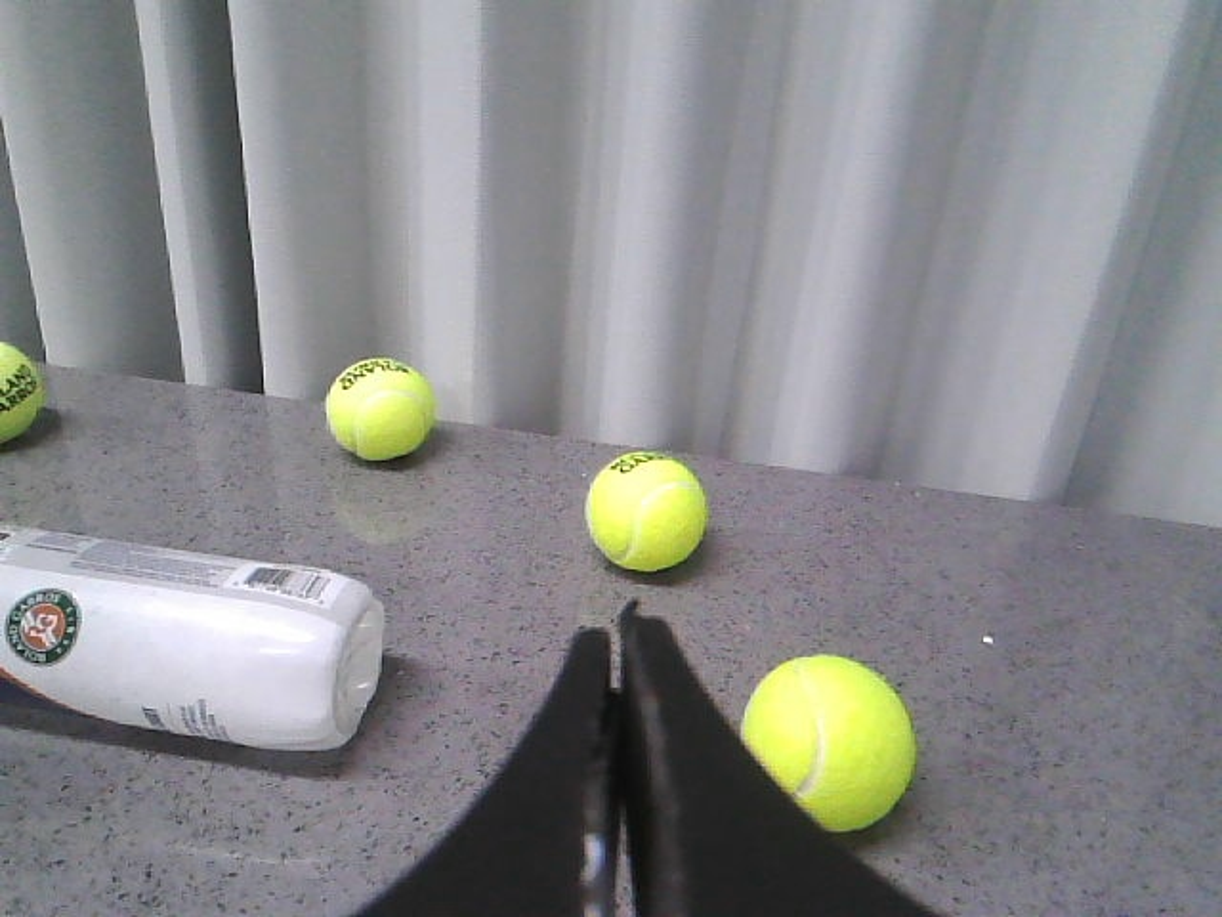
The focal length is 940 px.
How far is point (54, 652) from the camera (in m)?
0.367
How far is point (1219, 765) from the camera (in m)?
0.430
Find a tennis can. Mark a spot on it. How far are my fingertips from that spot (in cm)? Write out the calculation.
Where the fingertips would meet: at (629, 694), depth ~ 11.7 cm
Tennis can: at (182, 652), depth ~ 36.2 cm
Forward = object depth - fingertip depth = 36.2 - 11.7 = 24.5 cm
Right of the fingertips ~ -16.4 cm
Down from the fingertips ~ 5.0 cm
Total distance = sqrt(forward**2 + right**2 + down**2) = sqrt(24.5**2 + (-16.4)**2 + 5.0**2) = 29.9 cm
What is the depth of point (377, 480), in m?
0.603
